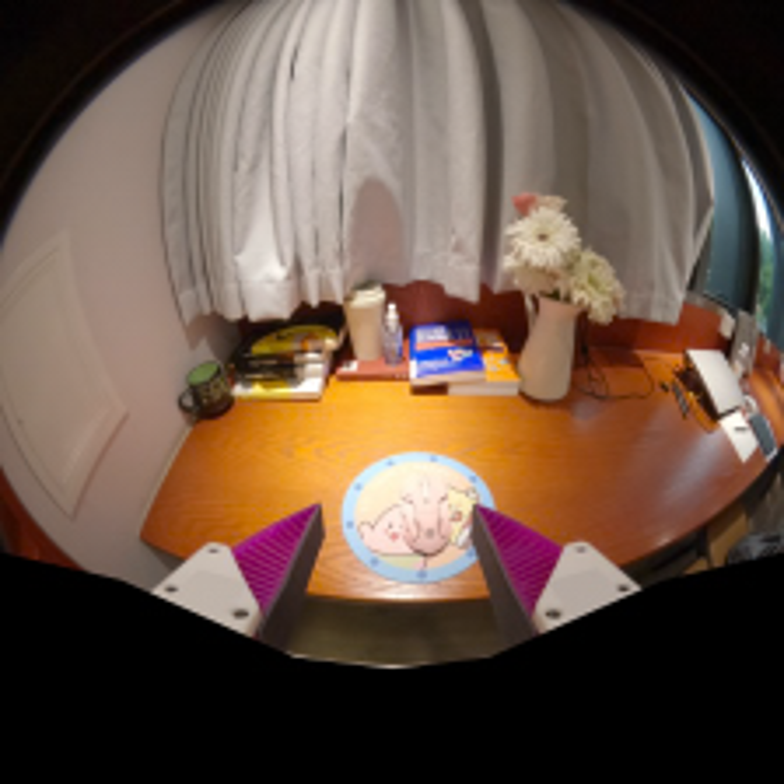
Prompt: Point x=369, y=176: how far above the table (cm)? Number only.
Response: 41.3

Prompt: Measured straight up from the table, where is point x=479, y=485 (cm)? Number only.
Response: 0.0

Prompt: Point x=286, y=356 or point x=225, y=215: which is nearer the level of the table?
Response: point x=286, y=356

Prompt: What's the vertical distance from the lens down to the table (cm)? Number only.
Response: 39.6

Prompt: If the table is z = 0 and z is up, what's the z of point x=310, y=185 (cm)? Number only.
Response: 40.9

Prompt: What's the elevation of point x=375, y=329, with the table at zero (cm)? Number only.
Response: 10.4

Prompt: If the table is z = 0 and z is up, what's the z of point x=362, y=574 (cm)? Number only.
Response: 0.0

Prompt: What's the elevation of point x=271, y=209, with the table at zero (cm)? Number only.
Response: 37.9

